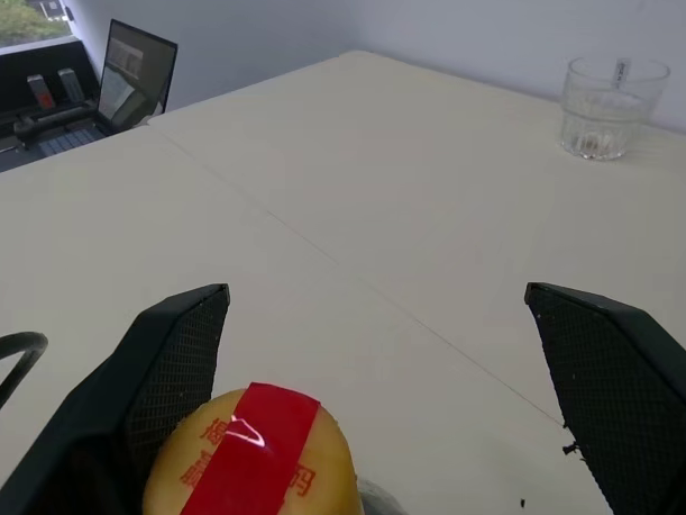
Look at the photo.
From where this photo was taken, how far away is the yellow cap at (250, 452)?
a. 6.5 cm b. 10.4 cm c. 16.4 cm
a
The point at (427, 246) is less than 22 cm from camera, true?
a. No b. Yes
a
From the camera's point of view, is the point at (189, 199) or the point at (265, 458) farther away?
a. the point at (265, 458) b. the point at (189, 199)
b
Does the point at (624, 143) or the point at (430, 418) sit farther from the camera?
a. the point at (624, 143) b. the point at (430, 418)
a
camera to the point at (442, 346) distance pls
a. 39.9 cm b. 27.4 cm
b
